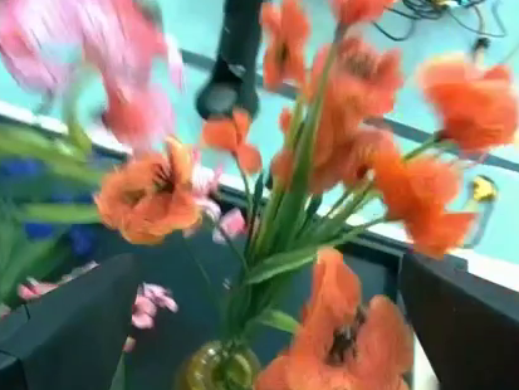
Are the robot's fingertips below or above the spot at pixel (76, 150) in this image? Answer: Below
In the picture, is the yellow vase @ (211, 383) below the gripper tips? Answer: Yes
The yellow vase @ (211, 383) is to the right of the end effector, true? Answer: No
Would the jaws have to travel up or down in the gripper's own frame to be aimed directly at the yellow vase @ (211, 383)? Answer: Down
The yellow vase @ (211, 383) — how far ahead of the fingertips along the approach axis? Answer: 12.0 cm
